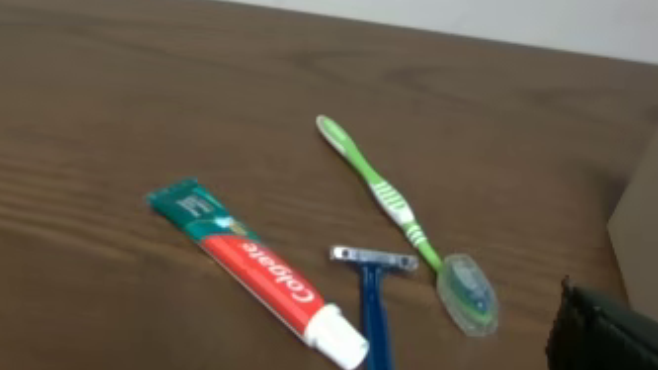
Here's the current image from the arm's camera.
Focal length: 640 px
<question>Suppose you stand behind the camera facing the same way. Which shoulder, left or right, is the toothpaste tube at (182, 202) closer to?</question>
<answer>left</answer>
<question>Which way, left or right in the camera view, would the toothbrush at (463, 287) need to slide to close the horizontal gap with the toothpaste tube at (182, 202)?</question>
<answer>left</answer>
